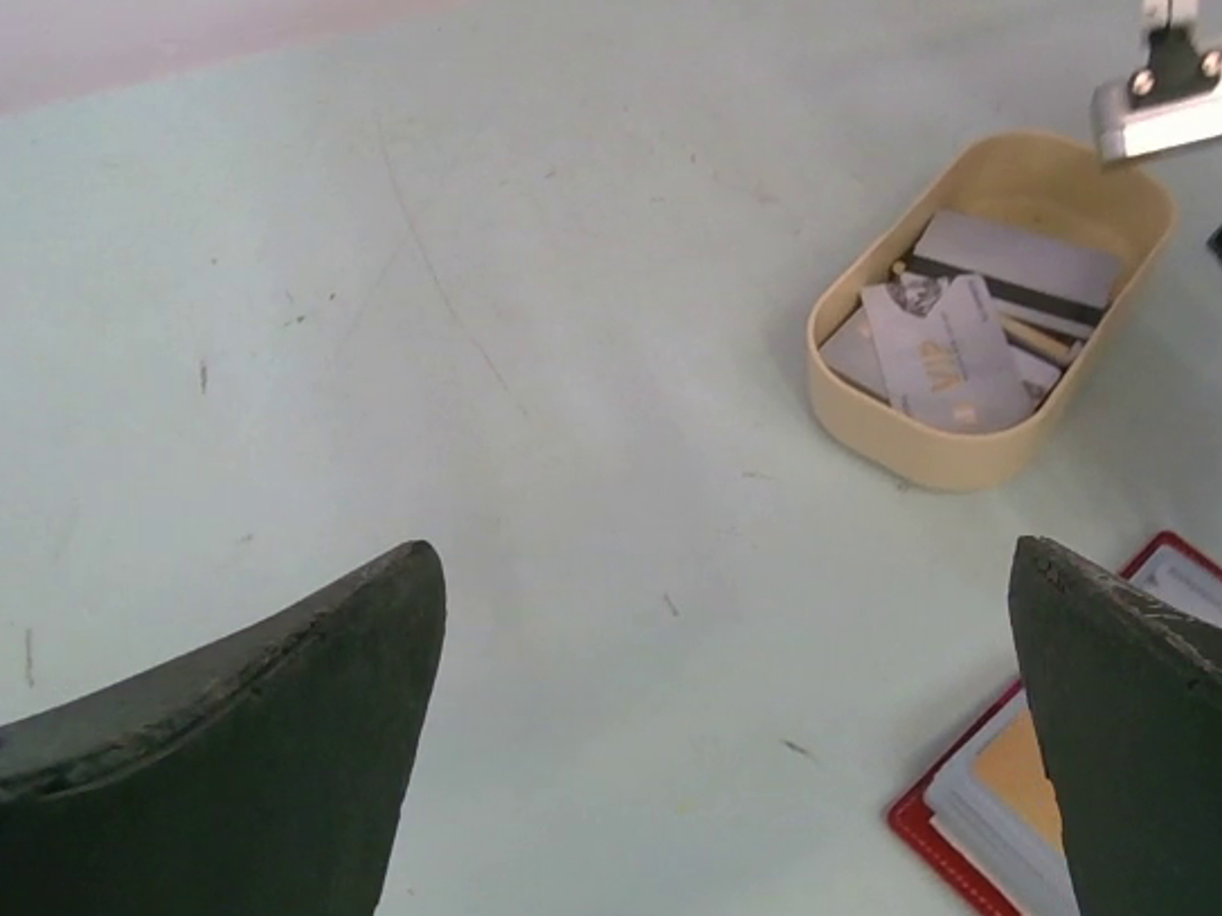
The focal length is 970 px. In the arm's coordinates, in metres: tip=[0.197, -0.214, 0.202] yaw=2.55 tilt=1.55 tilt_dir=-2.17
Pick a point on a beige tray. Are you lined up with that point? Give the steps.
Beige tray: at (914, 442)
Spot straight below the gripper: (740, 887)
Gap right in the picture ≈ 0.068 m
Gap up in the picture ≈ 0.147 m
Picture right, in the arm's axes = (cos(yaw), sin(yaw)) = (cos(2.55), sin(2.55)) = (-0.830, 0.558)
Picture up, in the arm's axes = (-sin(yaw), cos(yaw)) = (-0.558, -0.830)
Move = gap right · picture right + gap up · picture up = 0.068 · (-0.830, 0.558) + 0.147 · (-0.558, -0.830) = (-0.138, -0.084) m
New position = tip + move = (0.197, -0.214) + (-0.138, -0.084) = (0.059, -0.298) m
Distance to move = √((-0.138)² + (-0.084)²) = 0.162 m
Lined up (within 0.02 m)? 0.162 ≥ 0.02, so no
